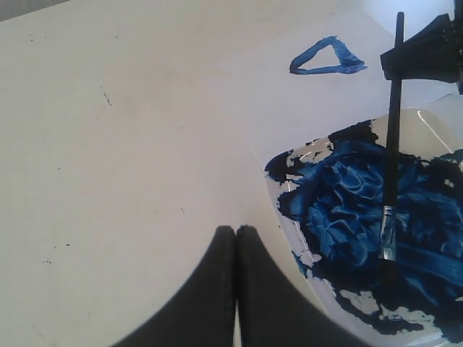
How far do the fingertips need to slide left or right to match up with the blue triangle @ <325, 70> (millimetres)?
right: 136
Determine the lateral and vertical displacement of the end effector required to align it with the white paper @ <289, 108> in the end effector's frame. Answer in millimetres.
right: 77; down: 33
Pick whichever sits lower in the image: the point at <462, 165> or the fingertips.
the fingertips
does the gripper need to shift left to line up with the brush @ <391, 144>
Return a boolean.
false
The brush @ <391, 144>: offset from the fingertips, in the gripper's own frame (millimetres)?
right: 186; down: 62; forward: 297
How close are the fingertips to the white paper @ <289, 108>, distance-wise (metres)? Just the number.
0.37
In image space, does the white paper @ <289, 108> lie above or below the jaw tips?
above
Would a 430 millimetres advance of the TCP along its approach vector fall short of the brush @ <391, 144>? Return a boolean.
false
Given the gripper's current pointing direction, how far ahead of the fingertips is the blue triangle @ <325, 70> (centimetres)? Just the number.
42
